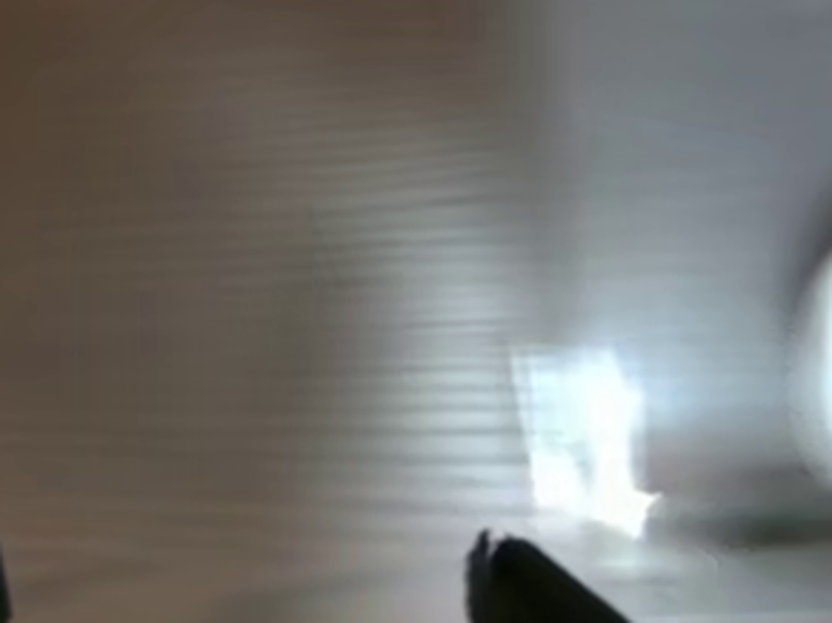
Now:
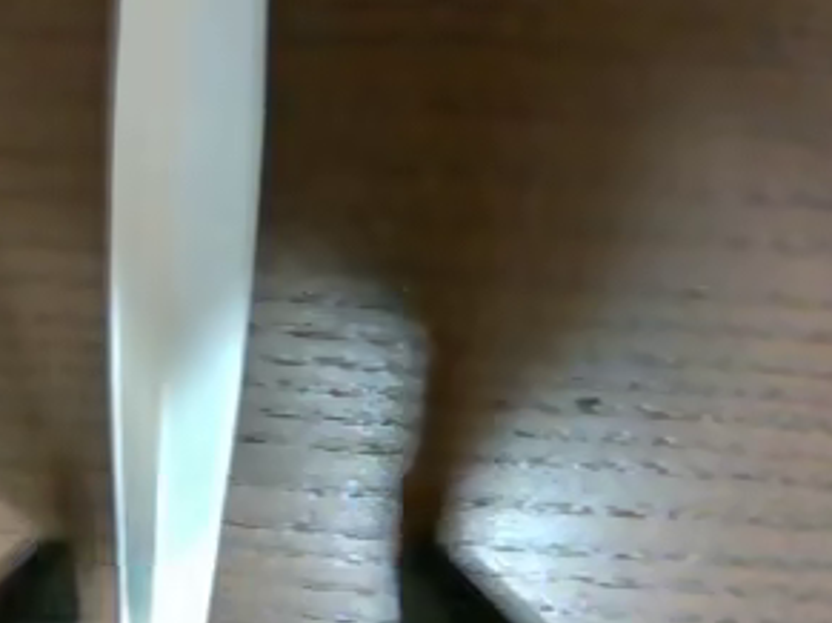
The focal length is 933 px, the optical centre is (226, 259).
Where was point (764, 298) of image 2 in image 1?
[83, 123]
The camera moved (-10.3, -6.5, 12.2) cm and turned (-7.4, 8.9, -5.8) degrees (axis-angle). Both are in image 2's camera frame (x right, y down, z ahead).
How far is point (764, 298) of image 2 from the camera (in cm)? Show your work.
Same point in image 1: (83, 123)
Lens distortion: small
Without the rotation = (83, 123) rotated by (7.4, -8.9, 5.8) degrees = (-55, -33)
Shift in x = -55 − 764 = -819 px
Pixels from centre = -55 − 226 = -281 px
Depth = (focal length × move right − pixels from centre × move ahead) ÷ shift = (933 × (-10.3) − (-281) × 12.2) ÷ (-819) = (-9609.9 − (-3428.2)) ÷ (-819) = -6181.7 ÷ (-819) = 7.5 cm
